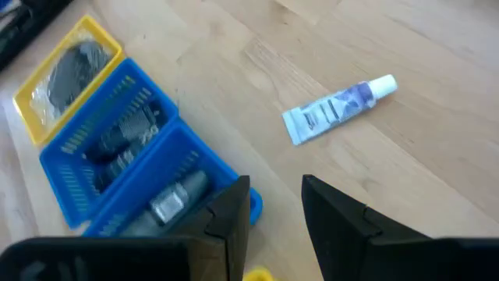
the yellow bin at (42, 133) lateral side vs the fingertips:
left
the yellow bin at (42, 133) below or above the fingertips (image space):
above
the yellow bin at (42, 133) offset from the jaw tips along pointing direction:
8 inches
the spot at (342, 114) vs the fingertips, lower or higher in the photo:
higher
